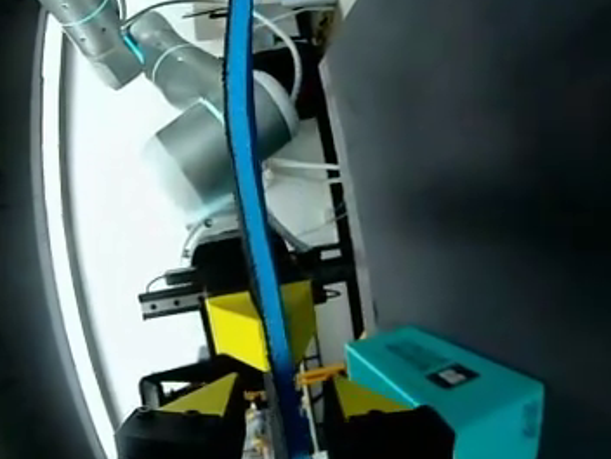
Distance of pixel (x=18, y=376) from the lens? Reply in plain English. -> Pixel (x=18, y=376) is at a depth of 88.4 in.
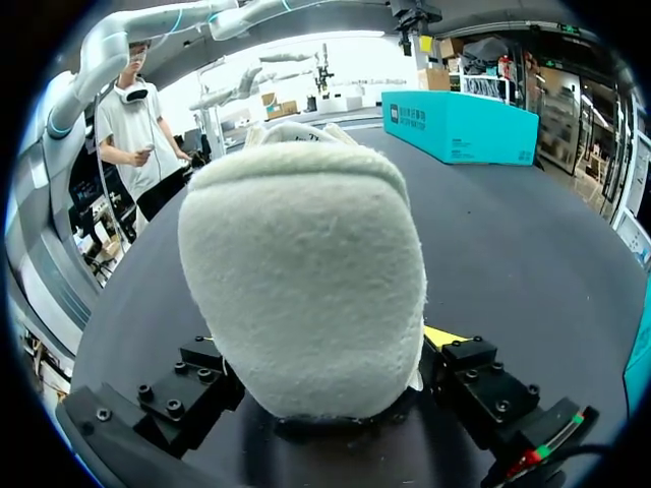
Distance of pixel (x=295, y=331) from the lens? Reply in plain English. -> Pixel (x=295, y=331) is at a depth of 1.8 in.
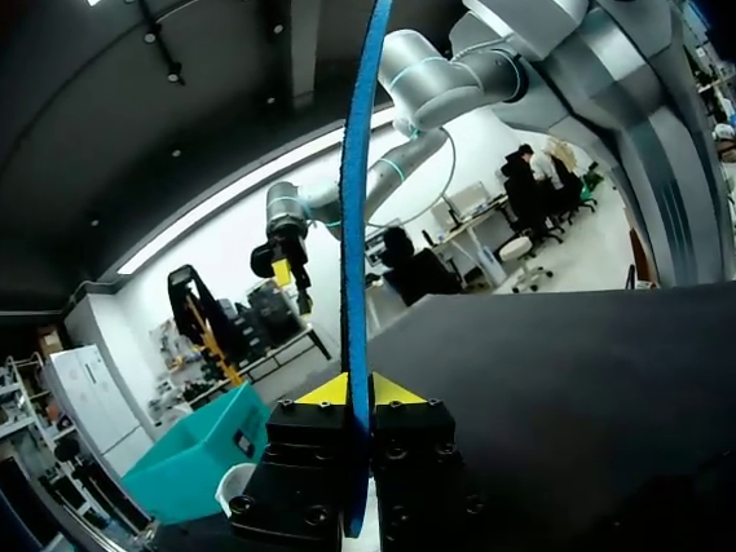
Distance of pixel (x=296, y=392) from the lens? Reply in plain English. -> Pixel (x=296, y=392) is at a depth of 31.9 in.
